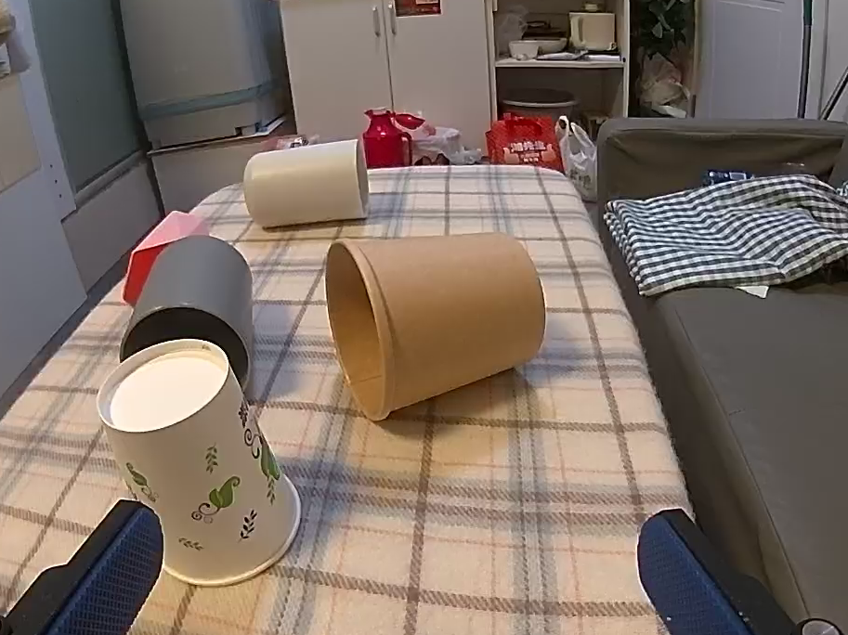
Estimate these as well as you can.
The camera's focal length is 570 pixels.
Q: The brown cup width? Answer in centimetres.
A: 7.3 centimeters
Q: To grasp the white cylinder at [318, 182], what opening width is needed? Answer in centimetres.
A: 6.7 centimeters
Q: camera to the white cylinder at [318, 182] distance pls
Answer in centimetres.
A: 46.3 centimeters
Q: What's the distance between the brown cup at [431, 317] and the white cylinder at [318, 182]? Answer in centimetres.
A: 26.2 centimeters
